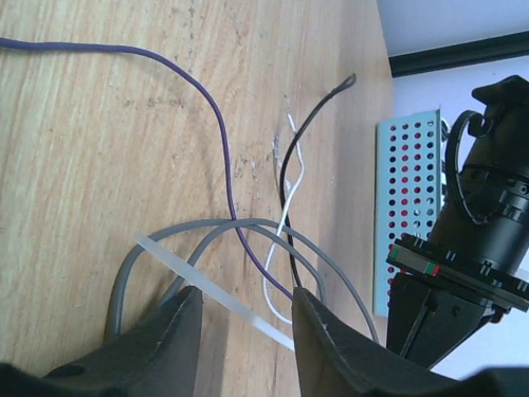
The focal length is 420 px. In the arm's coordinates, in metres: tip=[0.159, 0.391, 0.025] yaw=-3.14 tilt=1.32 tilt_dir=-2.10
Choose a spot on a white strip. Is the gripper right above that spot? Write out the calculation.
White strip: at (169, 259)
Where the gripper would land: (192, 297)
Offset right in the picture ~ -0.018 m
Offset up in the picture ~ 0.012 m
Picture right, in the arm's axes = (cos(yaw), sin(yaw)) = (cos(-3.14), sin(-3.14)) = (-1.000, -0.002)
Picture up, in the arm's axes = (-sin(yaw), cos(yaw)) = (0.002, -1.000)
Move = offset right * picture right + offset up * picture up = -0.018 * (-1.000, -0.002) + 0.012 * (0.002, -1.000) = (0.018, -0.012) m
Goal = tip + move = (0.159, 0.391) + (0.018, -0.012) = (0.177, 0.379) m
Distance to move = sqrt(0.018**2 + (-0.012)**2) = 0.022 m
Lined up (within 0.02 m)? 0.022 >= 0.02, so no
